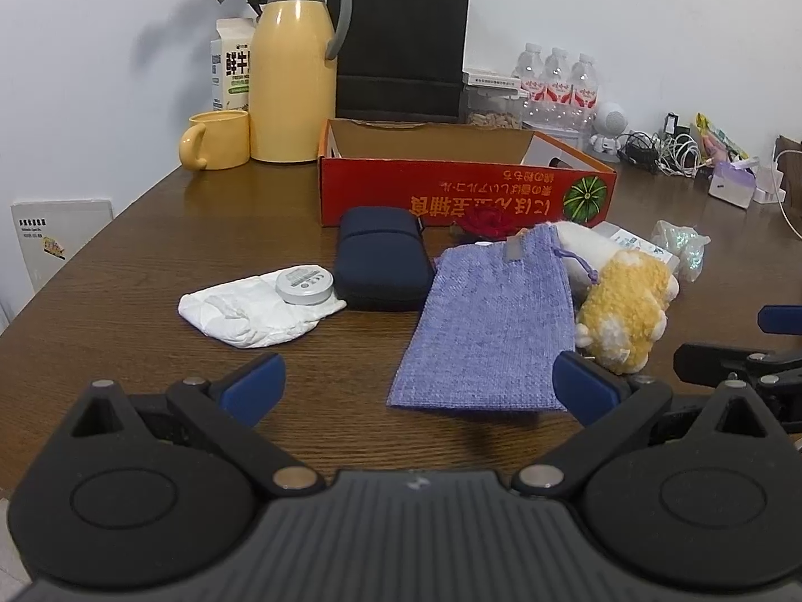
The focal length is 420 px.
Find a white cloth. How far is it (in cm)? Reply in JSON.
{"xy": [245, 313], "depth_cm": 25.3}
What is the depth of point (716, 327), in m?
0.296
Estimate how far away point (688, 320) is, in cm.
30.5
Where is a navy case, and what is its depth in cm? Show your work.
Pixel: (382, 267)
Endpoints: (336, 257), (428, 259)
Size in the image = sqrt((428 - 336)^2 + (259 - 257)^2) = 92 px
Physical size ≈ 6.9 cm
Distance from the camera = focal length * physical size / size in the image = 420 * 6.9 / 92 = 31.5 cm
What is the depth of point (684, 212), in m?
0.578
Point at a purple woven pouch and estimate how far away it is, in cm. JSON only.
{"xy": [495, 323], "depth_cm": 24.2}
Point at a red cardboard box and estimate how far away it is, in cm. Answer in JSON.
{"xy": [436, 170], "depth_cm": 40.0}
